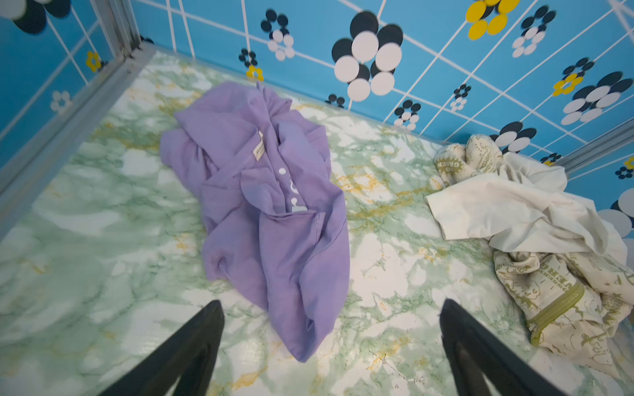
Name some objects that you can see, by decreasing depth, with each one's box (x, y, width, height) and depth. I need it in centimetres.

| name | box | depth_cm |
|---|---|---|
| white cloth | [425, 153, 202, 111] | 43.7 |
| beige patterned cloth | [426, 135, 208, 243] | 35.7 |
| purple shirt | [160, 82, 190, 280] | 29.5 |

